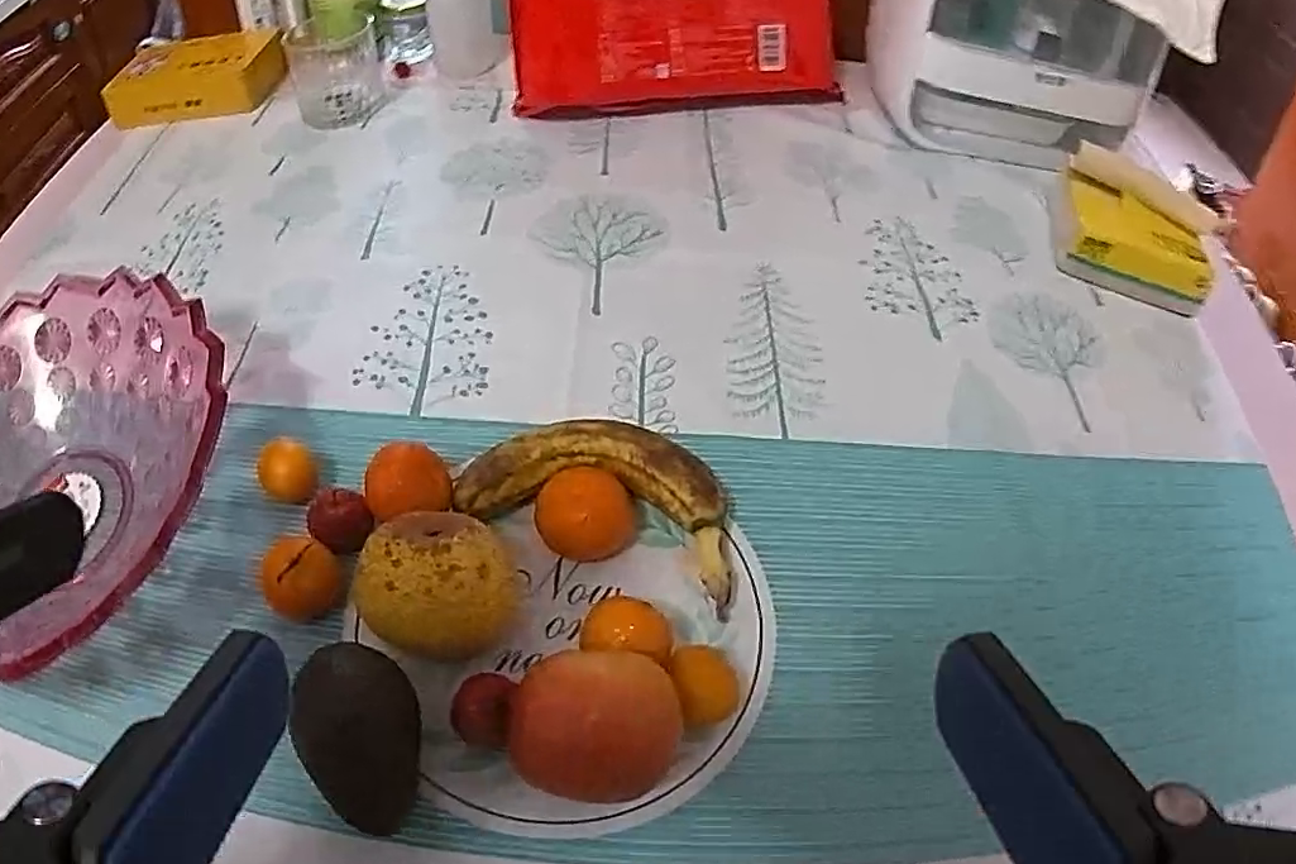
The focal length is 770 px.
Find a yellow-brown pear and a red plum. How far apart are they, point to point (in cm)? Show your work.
Yellow-brown pear: at (440, 586), depth ≈ 30.6 cm
Red plum: at (339, 516), depth ≈ 36.2 cm
Offset in the image plane ≈ 6.7 cm
Depth offset = 36.2 - 30.6 = 5.6 cm
Straight-line distance = sqrt(offset in the image plane^2 + depth offset^2) = sqrt(6.7^2 + 5.6^2) = 8.7 cm
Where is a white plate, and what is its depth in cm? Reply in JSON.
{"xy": [744, 617], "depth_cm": 36.0}
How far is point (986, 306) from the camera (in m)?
0.502
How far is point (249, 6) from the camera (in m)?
0.696
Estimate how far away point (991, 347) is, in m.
0.476
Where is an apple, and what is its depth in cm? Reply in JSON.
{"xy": [598, 725], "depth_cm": 26.4}
